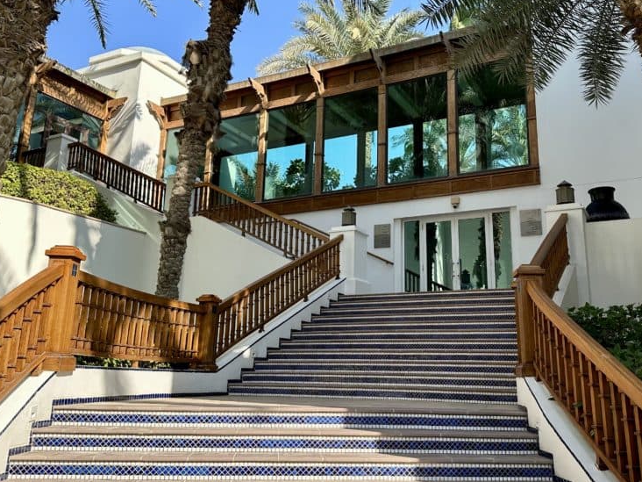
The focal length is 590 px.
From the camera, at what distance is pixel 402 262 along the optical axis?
1454cm

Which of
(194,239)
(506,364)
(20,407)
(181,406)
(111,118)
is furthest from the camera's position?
(111,118)

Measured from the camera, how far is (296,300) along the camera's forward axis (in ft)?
34.7

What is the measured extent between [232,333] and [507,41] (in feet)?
22.5

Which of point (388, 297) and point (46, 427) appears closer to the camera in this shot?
point (46, 427)

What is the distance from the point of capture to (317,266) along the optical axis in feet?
37.6

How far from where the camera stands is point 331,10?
73.8ft

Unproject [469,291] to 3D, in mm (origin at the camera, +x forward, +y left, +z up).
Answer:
(10727, -2709, -920)

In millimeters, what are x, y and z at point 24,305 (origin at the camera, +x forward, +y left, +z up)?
(5324, 2557, -552)

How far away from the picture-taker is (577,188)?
12759 mm

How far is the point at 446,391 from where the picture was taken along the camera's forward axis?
7.20 metres

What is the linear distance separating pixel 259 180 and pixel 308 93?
2883 mm

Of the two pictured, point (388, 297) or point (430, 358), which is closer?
point (430, 358)

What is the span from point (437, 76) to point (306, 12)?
10745mm

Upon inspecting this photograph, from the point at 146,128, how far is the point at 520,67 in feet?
40.9

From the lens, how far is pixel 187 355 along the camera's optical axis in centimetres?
791

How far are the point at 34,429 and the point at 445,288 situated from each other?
10.5 m

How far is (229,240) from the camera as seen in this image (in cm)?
1364

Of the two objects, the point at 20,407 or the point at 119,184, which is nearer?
the point at 20,407

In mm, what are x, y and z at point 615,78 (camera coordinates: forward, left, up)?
(11743, -6072, 3342)

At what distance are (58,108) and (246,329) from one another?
1192 centimetres

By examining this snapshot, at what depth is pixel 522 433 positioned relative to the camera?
5399mm

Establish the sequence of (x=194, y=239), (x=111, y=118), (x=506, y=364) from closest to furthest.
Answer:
(x=506, y=364) < (x=194, y=239) < (x=111, y=118)
